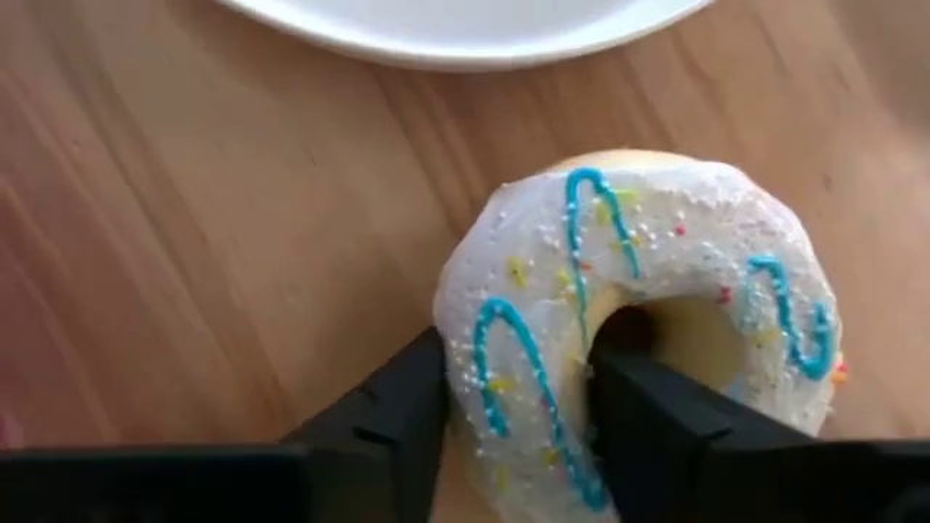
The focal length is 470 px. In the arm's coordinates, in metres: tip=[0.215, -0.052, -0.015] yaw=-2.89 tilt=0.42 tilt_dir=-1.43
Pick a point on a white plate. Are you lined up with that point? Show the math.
White plate: pixel (459, 35)
Where the gripper would land: (514, 344)
Error right in the picture ≈ -0.015 m
Error up in the picture ≈ 0.064 m
Picture right, in the arm's axes = (cos(yaw), sin(yaw)) = (cos(-2.89), sin(-2.89)) = (-0.969, -0.249)
Picture up, in the arm's axes = (-sin(yaw), cos(yaw)) = (0.249, -0.969)
Move = error right × picture right + error up × picture up = -0.015 × (-0.969, -0.249) + 0.064 × (0.249, -0.969) = (0.030, -0.058) m
Goal = tip + move = (0.215, -0.052) + (0.030, -0.058) = (0.245, -0.110) m
Length of the move = √(0.030² + (-0.058)²) = 0.065 m
Lined up (within 0.02 m)? 0.065 ≥ 0.02, so no
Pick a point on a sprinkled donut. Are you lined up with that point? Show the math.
Sprinkled donut: pixel (644, 227)
Where the gripper would land: (514, 344)
Error right in the picture ≈ 0.016 m
Error up in the picture ≈ 0.023 m
Picture right, in the arm's axes = (cos(yaw), sin(yaw)) = (cos(-2.89), sin(-2.89)) = (-0.969, -0.249)
Picture up, in the arm's axes = (-sin(yaw), cos(yaw)) = (0.249, -0.969)
Move = error right × picture right + error up × picture up = 0.016 × (-0.969, -0.249) + 0.023 × (0.249, -0.969) = (-0.010, -0.026) m
Goal = tip + move = (0.215, -0.052) + (-0.010, -0.026) = (0.205, -0.078) m
Length of the move = √((-0.010)² + (-0.026)²) = 0.028 m
Lined up (within 0.02 m)? 0.028 ≥ 0.02, so no
